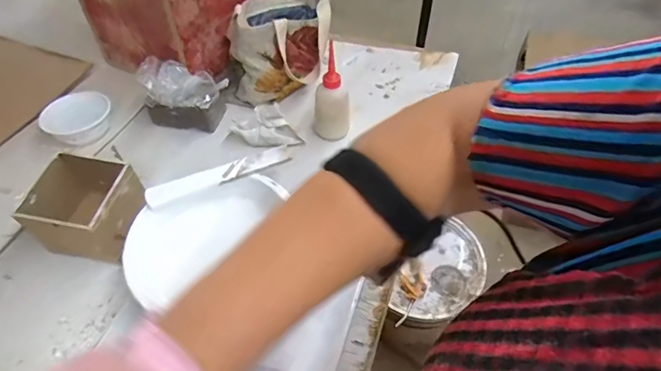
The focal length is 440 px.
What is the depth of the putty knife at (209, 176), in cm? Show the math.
Opposite edges: (145, 200), (291, 151)
True size across the line of sight ~ 21.6 cm
Size in the image = sqrt((291 - 145)**2 + (200 - 151)**2) = 154 px
Distance from the camera = focal length * true size / size in the image = 440 * 21.6 / 154 = 61.7 cm
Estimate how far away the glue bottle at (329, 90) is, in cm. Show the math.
Opposite edges: (331, 39), (331, 141)
True size across the line of sight ~ 16.9 cm
Size in the image = 141 - 39 = 102 px
Distance from the camera = focal length * true size / size in the image = 440 * 16.9 / 102 = 72.9 cm
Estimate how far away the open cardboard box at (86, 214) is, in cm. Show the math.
Opposite edges: (25, 196), (136, 216)
True size across the line of sight ~ 16.1 cm
Size in the image = sqrt((136 - 25)**2 + (216 - 196)**2) = 113 px
Distance from the camera = focal length * true size / size in the image = 440 * 16.1 / 113 = 62.7 cm
